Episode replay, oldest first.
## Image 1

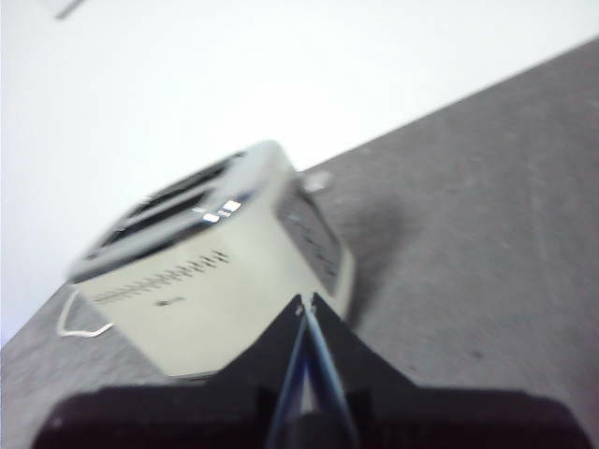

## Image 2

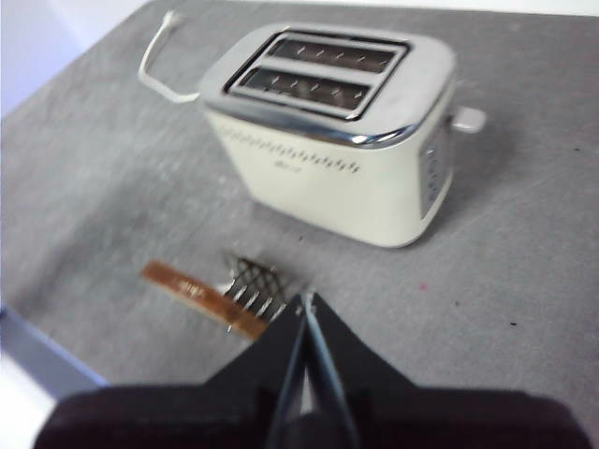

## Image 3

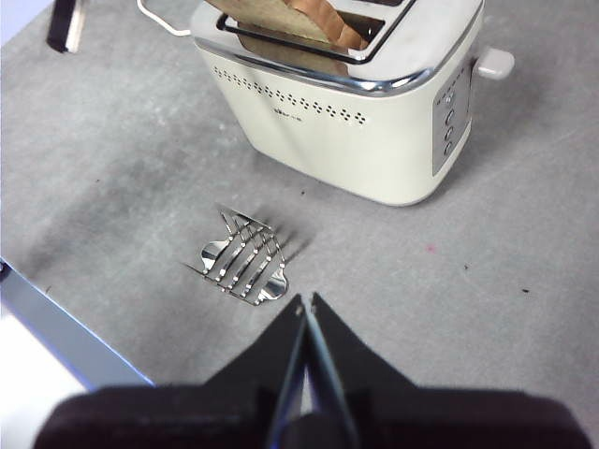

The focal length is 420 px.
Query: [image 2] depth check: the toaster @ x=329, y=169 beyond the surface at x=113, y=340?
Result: no
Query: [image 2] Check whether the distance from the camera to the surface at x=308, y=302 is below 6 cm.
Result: no
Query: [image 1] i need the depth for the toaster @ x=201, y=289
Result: It's roughly 37.4 cm from the lens.
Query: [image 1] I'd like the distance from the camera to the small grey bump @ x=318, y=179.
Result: 40.2 cm from the camera.
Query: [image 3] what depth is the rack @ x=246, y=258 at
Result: About 47.0 cm.
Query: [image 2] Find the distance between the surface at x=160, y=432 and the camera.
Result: Roughly 5.3 cm from the viewpoint.
